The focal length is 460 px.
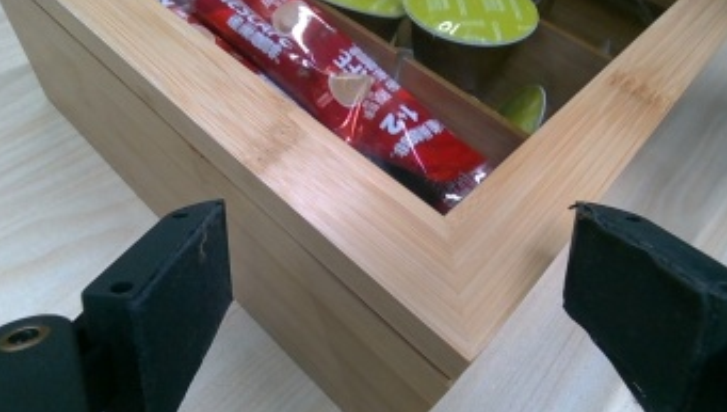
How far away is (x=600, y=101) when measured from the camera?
141 millimetres

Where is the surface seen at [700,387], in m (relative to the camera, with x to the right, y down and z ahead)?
(0.048, 0.026, 0.066)

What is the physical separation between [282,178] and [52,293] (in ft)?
0.403

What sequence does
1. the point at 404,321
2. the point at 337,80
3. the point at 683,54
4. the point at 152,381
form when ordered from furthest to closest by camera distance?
the point at 683,54, the point at 337,80, the point at 404,321, the point at 152,381

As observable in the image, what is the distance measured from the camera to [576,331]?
0.190 metres

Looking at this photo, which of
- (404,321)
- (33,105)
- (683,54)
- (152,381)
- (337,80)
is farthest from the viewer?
(33,105)

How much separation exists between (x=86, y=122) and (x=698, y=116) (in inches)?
13.82

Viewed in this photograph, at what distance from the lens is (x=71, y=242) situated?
7.24 inches

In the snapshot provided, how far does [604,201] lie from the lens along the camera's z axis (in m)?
0.238

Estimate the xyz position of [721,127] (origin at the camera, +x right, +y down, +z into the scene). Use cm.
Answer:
(22.8, -5.0, 29.4)

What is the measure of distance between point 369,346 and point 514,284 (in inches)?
1.50

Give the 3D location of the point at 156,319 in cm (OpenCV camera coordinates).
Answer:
(-3.0, 1.6, 6.7)

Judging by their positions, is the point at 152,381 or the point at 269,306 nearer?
the point at 152,381

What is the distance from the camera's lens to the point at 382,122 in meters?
0.140

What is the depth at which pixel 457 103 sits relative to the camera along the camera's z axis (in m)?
0.156

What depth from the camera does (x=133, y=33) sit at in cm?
13.3

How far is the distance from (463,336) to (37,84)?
0.254 meters

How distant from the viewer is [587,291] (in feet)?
0.291

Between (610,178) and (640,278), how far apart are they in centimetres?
5.4

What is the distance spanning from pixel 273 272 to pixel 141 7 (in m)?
0.091

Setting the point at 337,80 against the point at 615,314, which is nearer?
the point at 615,314

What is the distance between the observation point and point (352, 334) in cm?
11.5

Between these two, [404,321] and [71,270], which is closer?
[404,321]
